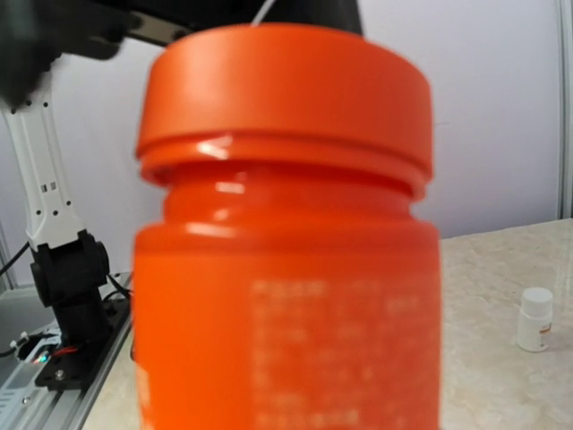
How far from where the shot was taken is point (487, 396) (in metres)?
0.367

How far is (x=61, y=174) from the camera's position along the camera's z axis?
0.468m

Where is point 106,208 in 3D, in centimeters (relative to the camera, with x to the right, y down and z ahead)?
(-29.4, -1.1, 73.4)

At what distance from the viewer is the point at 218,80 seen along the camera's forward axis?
5.8 cm

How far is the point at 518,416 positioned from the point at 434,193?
17.67 inches

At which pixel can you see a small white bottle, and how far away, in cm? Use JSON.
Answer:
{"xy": [535, 321], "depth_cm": 39.9}

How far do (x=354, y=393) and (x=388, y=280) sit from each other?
15mm

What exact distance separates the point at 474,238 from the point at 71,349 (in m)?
0.600

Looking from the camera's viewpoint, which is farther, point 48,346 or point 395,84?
point 48,346

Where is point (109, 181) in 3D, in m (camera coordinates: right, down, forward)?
(-0.282, -0.055, 0.719)

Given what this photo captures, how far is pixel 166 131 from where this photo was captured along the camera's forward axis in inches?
2.43

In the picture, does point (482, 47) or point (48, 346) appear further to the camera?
point (482, 47)

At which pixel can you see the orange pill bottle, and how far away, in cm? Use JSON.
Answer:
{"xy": [286, 269], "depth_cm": 5.4}

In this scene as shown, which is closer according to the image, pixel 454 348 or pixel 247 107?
pixel 247 107

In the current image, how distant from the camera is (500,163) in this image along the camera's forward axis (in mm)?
724

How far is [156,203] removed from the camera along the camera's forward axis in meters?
0.731

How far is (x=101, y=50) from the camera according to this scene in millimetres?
141

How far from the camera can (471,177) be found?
728mm
